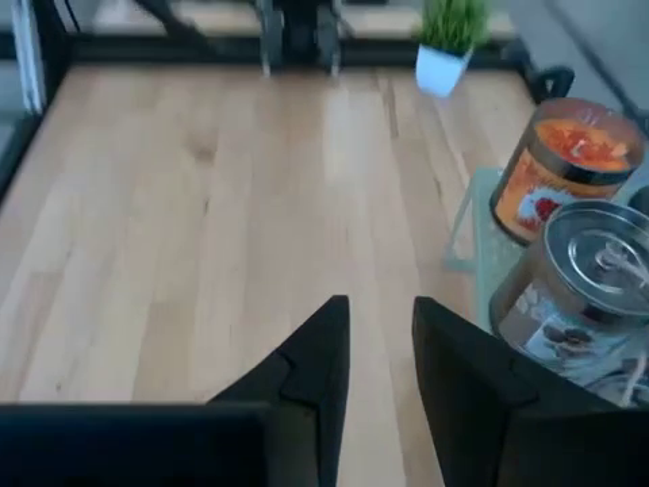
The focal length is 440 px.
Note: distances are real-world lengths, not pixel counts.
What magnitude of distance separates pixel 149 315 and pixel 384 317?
0.234m

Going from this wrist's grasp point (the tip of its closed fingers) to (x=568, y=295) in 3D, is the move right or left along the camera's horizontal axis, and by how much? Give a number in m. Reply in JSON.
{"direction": "right", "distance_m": 0.109}

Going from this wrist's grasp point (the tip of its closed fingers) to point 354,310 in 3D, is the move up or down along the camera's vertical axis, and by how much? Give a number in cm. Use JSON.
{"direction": "down", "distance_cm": 5.1}

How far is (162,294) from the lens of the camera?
0.455m

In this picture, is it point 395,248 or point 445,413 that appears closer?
point 445,413

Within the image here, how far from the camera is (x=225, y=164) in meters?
0.566

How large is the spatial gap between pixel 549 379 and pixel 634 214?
22.8 centimetres

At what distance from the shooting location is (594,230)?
236mm

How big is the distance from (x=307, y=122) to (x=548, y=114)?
376 mm

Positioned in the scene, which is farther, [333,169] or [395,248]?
[333,169]

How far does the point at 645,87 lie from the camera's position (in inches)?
84.47

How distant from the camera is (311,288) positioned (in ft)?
1.522

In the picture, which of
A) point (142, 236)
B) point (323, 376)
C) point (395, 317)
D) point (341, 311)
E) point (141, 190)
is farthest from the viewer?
point (141, 190)

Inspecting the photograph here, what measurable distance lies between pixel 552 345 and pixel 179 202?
42.7 centimetres

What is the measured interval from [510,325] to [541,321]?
2.9cm

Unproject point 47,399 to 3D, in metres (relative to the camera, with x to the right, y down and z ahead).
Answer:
(-0.241, 0.136, 0.391)

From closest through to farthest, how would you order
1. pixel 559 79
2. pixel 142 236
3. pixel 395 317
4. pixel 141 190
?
pixel 395 317, pixel 142 236, pixel 141 190, pixel 559 79

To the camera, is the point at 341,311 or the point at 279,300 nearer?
the point at 341,311

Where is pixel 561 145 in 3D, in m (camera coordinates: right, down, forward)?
(0.166, -0.069, 0.298)

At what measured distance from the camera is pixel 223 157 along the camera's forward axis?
573 millimetres

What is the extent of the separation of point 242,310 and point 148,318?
0.300 ft

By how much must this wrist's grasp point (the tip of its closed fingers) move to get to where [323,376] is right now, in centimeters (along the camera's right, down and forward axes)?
(-1.5, 0.2, -4.3)

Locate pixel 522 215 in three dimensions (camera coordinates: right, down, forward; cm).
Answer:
(14.8, -2.1, 32.0)

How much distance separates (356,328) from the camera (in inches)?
17.30

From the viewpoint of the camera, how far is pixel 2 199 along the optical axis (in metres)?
0.522

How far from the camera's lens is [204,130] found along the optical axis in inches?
23.74

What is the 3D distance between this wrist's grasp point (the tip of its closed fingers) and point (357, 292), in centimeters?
35.7
